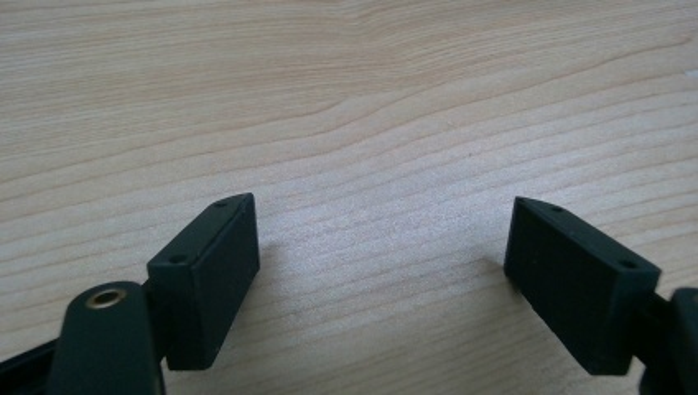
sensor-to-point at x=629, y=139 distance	0.130 m
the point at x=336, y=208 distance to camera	0.117 m
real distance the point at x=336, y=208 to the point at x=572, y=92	0.106 m
